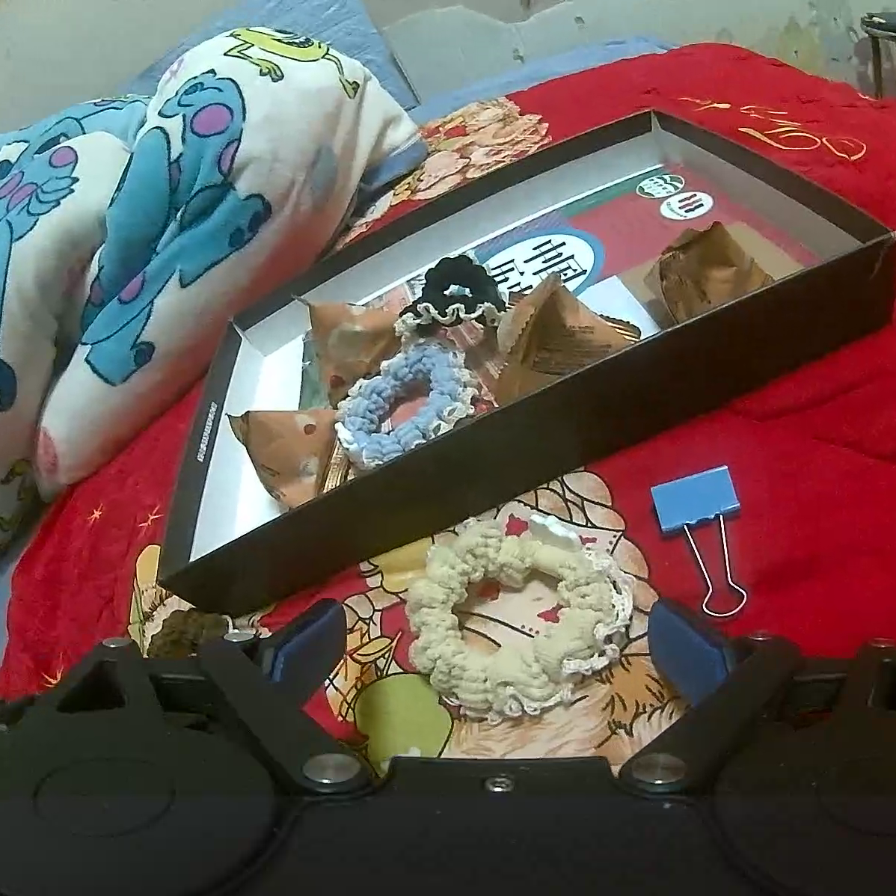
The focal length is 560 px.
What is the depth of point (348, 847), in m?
0.043
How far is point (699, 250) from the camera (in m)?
0.168
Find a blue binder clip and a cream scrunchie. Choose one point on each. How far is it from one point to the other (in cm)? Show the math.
Blue binder clip: pixel (702, 497), depth ≈ 15.9 cm
Cream scrunchie: pixel (532, 677), depth ≈ 14.3 cm
Difference in the image plane ≈ 7.0 cm
Depth difference = 15.9 − 14.3 = 1.6 cm
Total distance = √(difference in the image plane² + depth difference²) = √(7.0² + 1.6²) = 7.2 cm
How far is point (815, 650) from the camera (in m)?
0.123
